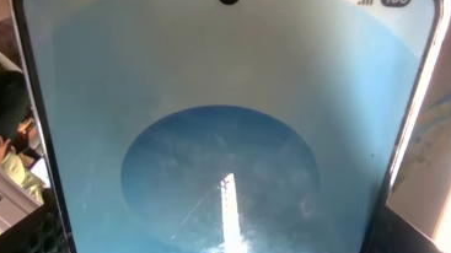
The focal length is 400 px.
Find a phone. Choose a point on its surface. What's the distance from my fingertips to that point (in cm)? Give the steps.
Where the fingertips would meet: at (214, 222), depth ≈ 9.5 cm
Phone: at (226, 68), depth ≈ 7.2 cm
Ahead = object depth - fingertip depth = 7.2 - 9.5 = -2.3 cm
Right of the fingertips ≈ 0.3 cm
Down from the fingertips ≈ -3.6 cm
Total distance = √(ahead² + right² + down²) = √((-2.3)² + 0.3² + (-3.6)²) = 4.3 cm
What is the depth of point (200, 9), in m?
0.07
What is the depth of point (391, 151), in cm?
7.9
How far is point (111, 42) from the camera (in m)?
0.07
